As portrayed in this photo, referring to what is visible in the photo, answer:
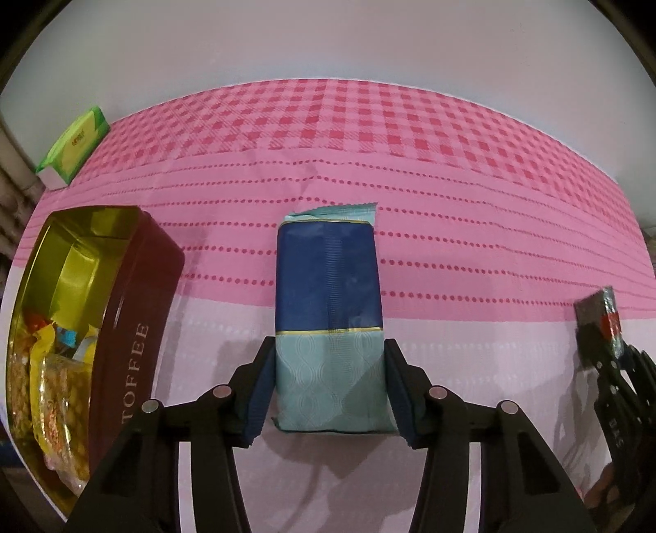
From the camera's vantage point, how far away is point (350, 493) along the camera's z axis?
96 mm

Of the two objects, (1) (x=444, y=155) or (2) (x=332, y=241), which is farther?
(1) (x=444, y=155)

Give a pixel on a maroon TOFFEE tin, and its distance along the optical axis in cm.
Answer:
(135,323), 10.5 cm

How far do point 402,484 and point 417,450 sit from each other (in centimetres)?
2.2

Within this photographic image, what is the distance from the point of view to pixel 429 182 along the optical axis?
17.4cm

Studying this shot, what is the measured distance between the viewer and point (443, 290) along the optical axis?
5.53 inches

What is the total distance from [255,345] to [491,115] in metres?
0.379

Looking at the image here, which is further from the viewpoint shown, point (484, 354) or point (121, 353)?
point (484, 354)

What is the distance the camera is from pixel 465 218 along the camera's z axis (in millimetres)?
162

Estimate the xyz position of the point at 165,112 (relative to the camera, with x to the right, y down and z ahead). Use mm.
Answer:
(-236, -240, 248)

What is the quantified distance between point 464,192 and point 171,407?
0.223m

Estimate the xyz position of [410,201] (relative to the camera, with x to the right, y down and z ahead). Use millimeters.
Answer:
(57, -54, 166)

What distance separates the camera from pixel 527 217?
0.541 ft

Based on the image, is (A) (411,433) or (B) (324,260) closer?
(A) (411,433)

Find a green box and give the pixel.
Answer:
(76,141)

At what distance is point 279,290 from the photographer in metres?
0.115

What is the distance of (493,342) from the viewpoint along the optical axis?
4.99 inches

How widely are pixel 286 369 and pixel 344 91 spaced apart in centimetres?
29.2

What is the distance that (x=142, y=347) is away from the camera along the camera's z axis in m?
0.111
